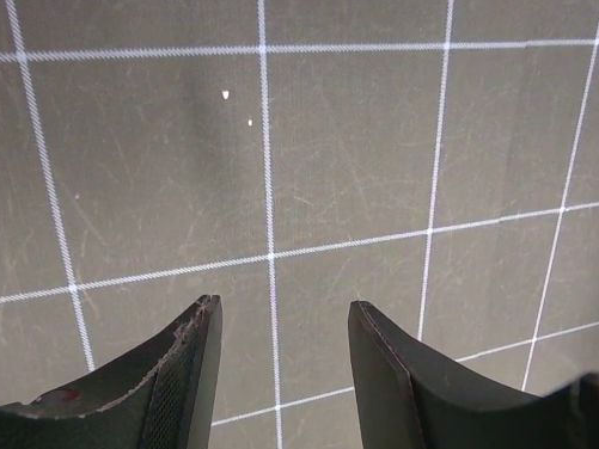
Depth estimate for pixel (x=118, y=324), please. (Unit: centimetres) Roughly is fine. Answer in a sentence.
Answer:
Pixel (x=118, y=324) appears at a camera distance of 25 centimetres.
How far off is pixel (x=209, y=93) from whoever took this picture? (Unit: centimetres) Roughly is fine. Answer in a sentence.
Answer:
The distance from the camera to pixel (x=209, y=93) is 23 centimetres.
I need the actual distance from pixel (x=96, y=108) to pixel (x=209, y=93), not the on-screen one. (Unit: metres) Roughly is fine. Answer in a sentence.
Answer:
The estimated distance from pixel (x=209, y=93) to pixel (x=96, y=108) is 0.05 metres.
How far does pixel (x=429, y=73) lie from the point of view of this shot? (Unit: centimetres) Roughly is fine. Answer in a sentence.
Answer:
The camera is separated from pixel (x=429, y=73) by 26 centimetres.
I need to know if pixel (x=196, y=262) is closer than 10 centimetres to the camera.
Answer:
No
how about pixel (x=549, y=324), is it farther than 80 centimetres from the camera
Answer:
No
